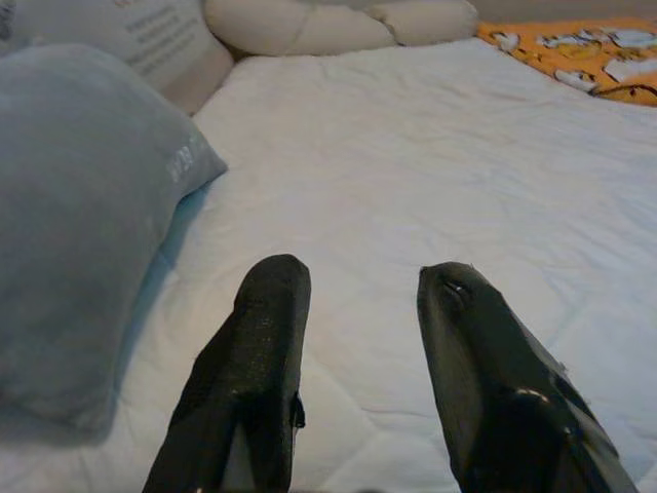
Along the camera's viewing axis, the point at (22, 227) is 0.28 metres out.
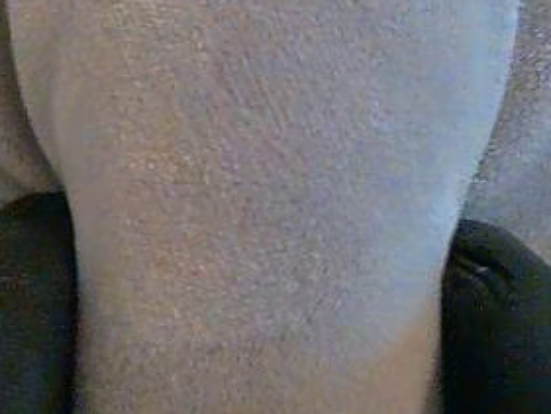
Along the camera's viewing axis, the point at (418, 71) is 0.08 metres out.
